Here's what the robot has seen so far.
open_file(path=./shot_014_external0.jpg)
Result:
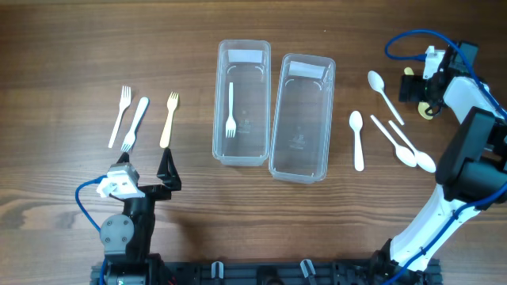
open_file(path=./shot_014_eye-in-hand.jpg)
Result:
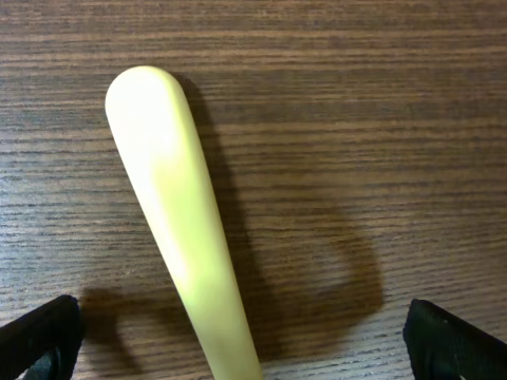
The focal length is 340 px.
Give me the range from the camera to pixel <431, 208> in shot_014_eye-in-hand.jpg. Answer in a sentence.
Pixel <431, 208> in shot_014_eye-in-hand.jpg appears at a camera distance of 4.4 inches.
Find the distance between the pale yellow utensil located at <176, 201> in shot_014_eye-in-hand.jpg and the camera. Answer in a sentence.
The pale yellow utensil located at <176, 201> in shot_014_eye-in-hand.jpg sits 3.6 inches from the camera.
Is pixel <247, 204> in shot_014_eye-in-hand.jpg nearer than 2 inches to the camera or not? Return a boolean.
False
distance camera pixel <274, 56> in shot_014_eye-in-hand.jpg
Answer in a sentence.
In camera coordinates, pixel <274, 56> in shot_014_eye-in-hand.jpg has a depth of 4.2 inches.
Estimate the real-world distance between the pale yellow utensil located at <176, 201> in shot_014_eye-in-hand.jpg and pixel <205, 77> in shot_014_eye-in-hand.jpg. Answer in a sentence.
The pale yellow utensil located at <176, 201> in shot_014_eye-in-hand.jpg and pixel <205, 77> in shot_014_eye-in-hand.jpg sit about 1.5 inches from each other.
